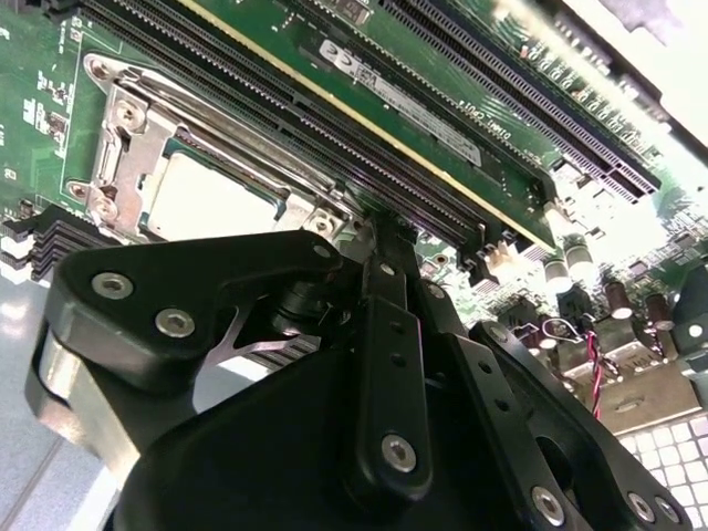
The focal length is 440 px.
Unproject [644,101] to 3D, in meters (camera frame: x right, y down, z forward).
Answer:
(0.031, -0.017, 0.046)

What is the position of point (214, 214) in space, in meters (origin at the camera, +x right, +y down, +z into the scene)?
(-0.049, -0.017, 0.153)

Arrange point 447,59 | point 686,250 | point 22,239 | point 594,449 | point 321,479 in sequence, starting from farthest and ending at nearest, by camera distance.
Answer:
point 22,239
point 686,250
point 447,59
point 594,449
point 321,479

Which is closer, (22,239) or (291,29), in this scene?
(291,29)

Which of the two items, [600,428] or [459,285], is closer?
[600,428]

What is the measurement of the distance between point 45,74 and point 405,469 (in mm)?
153

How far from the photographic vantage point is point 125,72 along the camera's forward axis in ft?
0.415

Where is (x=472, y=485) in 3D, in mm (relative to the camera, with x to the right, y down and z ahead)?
(20, 36, 70)

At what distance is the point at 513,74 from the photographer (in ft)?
0.336

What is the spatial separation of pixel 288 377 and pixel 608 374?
0.144 meters

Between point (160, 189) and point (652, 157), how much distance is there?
15.2 centimetres

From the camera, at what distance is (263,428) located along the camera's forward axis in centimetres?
6.6

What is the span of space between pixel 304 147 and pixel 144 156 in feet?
0.177

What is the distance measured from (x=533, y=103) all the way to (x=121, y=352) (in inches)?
4.10

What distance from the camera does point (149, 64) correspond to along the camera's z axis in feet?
0.414

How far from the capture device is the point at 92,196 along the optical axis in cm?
16.0

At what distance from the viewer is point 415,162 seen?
0.420 feet

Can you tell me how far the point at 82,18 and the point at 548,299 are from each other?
17.7cm

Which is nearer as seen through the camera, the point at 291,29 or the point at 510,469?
the point at 510,469

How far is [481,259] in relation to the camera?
14.0 centimetres

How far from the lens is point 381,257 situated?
126 mm

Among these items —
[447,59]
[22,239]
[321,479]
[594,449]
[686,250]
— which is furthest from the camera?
[22,239]

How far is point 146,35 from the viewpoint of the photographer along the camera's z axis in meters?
0.116
